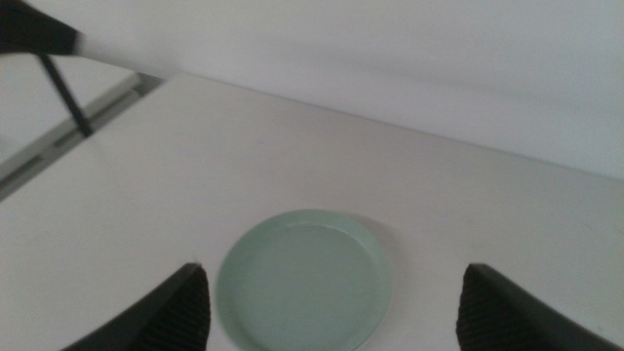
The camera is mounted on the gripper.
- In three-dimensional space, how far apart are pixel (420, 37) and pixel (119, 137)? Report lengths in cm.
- They're about 50.1 cm apart.
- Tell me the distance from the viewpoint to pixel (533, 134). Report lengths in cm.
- Somewhere near 57.1 cm.
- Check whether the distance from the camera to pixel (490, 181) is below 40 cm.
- No
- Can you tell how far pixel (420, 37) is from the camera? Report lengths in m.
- About 0.565 m.
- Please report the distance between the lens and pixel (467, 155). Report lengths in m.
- The camera is 0.589 m from pixel (467, 155).
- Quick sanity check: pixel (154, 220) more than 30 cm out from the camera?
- Yes
